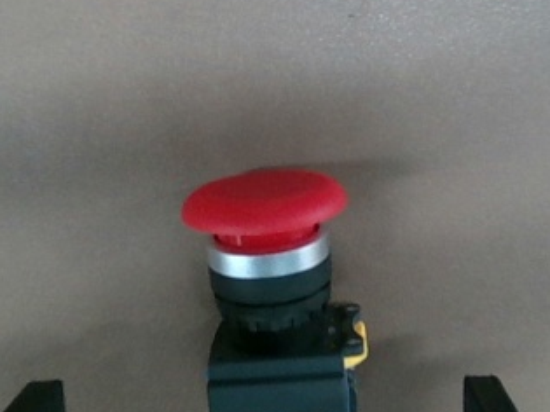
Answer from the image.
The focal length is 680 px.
What distance separates the red button at x=261, y=212 from the camera? 0.155 m
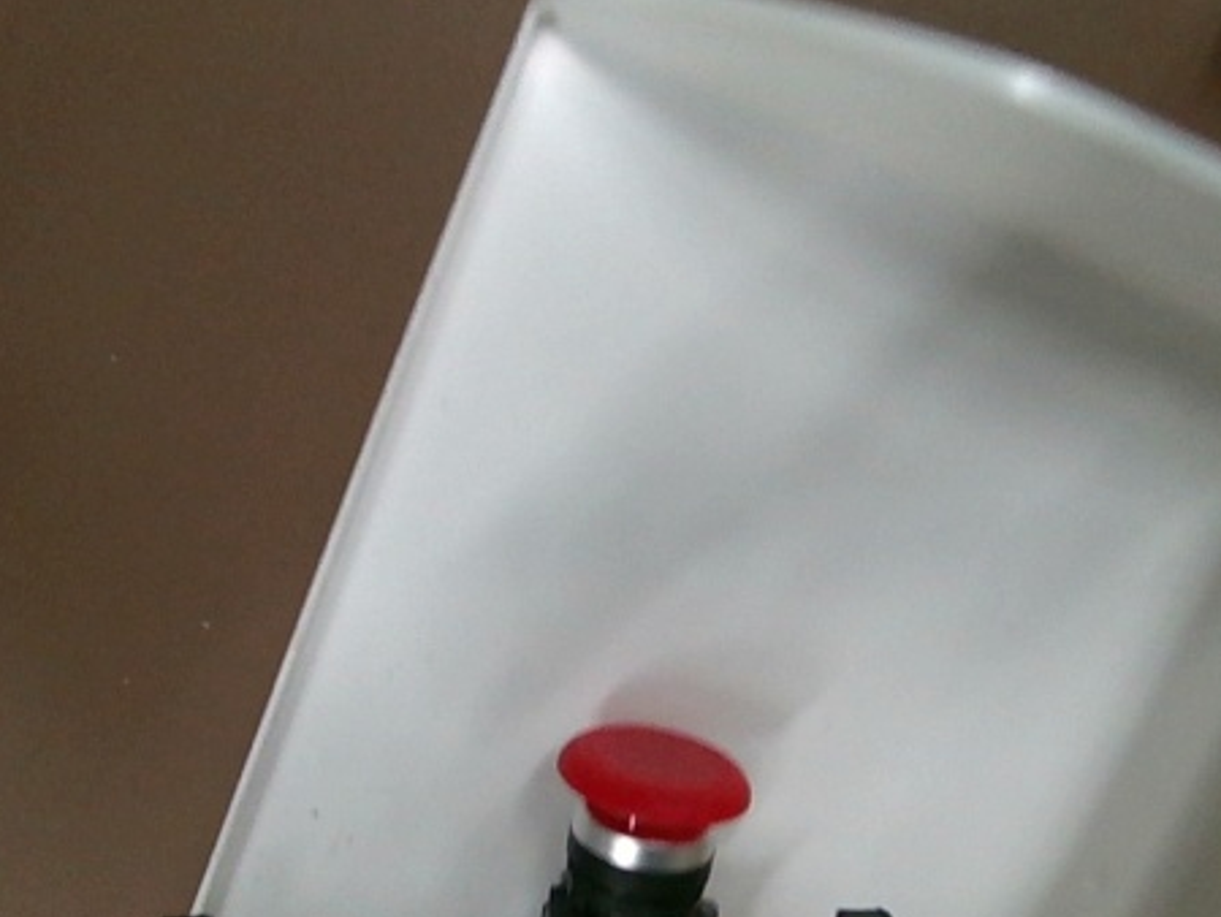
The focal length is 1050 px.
What distance separates the red button at x=657, y=785 from the camera? 0.233 m
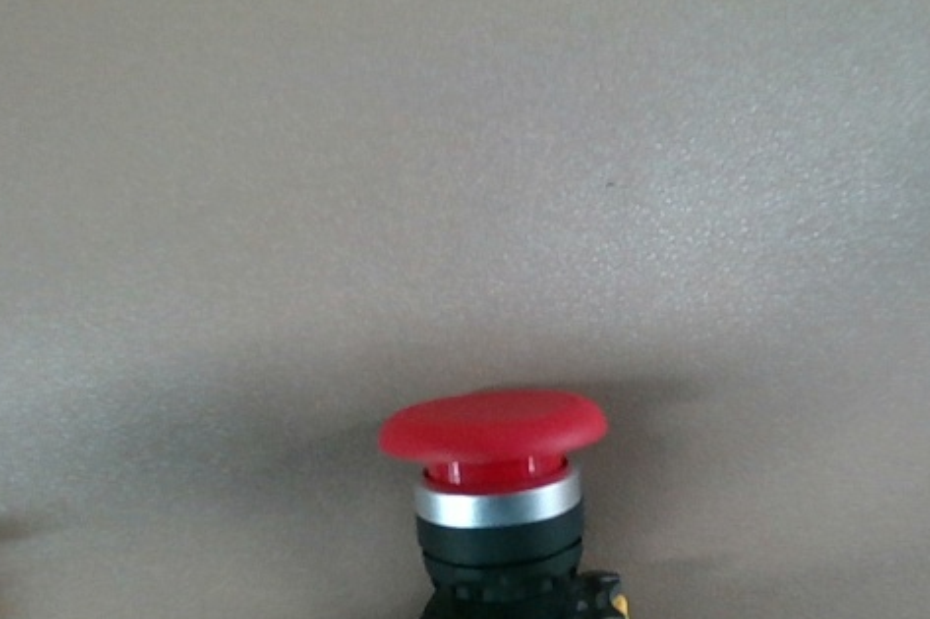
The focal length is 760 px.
What distance separates the red button at x=484, y=441 from the camera? 0.127 m
